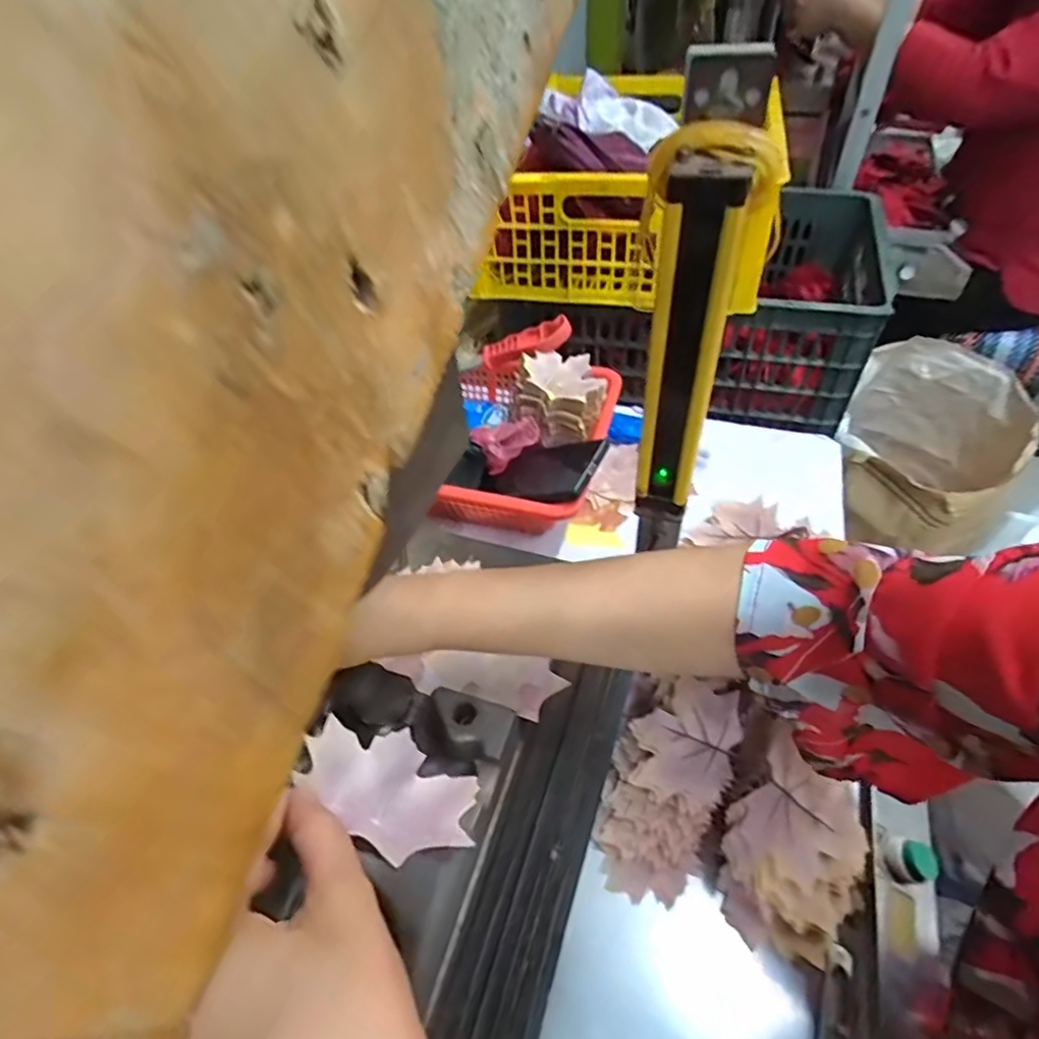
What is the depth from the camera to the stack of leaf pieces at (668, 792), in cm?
41.0
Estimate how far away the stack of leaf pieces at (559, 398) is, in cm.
59.5
